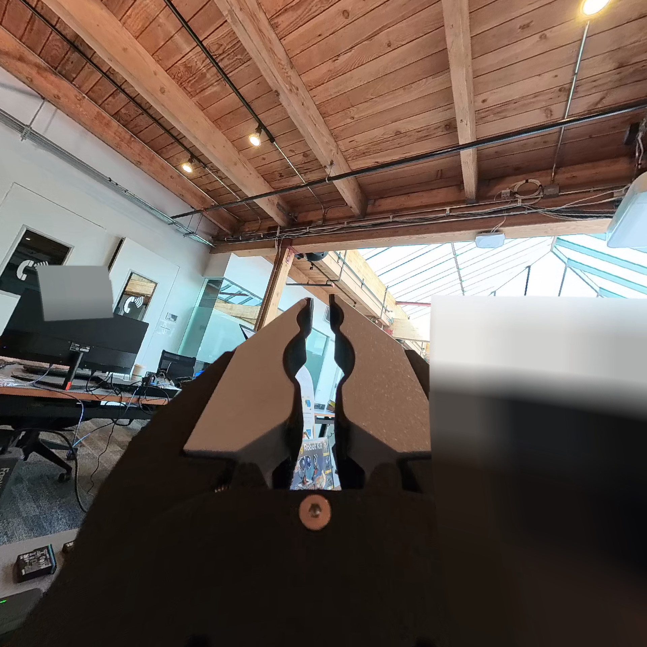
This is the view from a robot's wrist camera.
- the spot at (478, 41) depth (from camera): 6 ft
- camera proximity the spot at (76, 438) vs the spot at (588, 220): the spot at (588, 220)
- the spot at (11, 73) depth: 9 ft
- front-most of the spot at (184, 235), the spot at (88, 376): the spot at (88, 376)
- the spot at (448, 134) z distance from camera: 8 ft
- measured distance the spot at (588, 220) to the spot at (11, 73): 18 ft
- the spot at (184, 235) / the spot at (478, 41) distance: 15 ft
